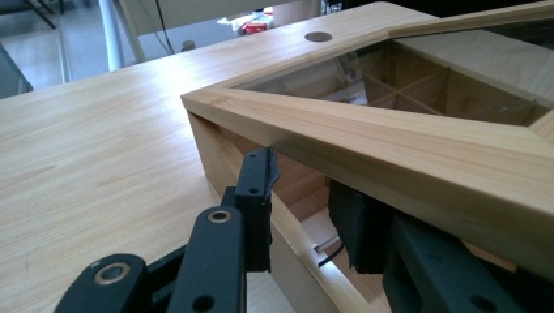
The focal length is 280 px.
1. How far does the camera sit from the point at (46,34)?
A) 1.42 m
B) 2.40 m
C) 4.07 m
B)
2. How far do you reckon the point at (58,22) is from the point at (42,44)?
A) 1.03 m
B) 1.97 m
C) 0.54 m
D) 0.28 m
C)
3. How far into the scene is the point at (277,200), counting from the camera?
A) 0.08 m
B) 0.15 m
B)
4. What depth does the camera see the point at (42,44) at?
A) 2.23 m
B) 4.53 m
A)
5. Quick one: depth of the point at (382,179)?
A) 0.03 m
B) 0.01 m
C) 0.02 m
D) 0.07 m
D)
